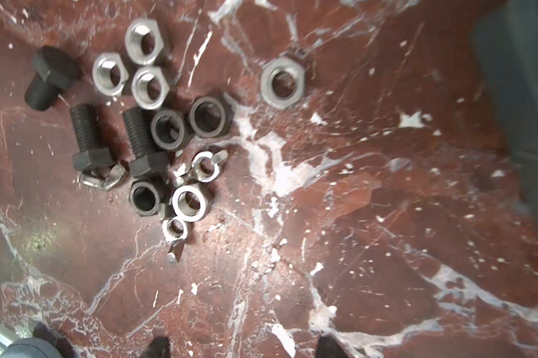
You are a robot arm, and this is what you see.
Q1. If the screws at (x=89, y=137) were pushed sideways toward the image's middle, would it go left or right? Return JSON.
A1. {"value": "right"}

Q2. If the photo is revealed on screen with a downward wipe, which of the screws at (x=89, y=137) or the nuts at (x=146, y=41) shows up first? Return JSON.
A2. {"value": "the nuts"}

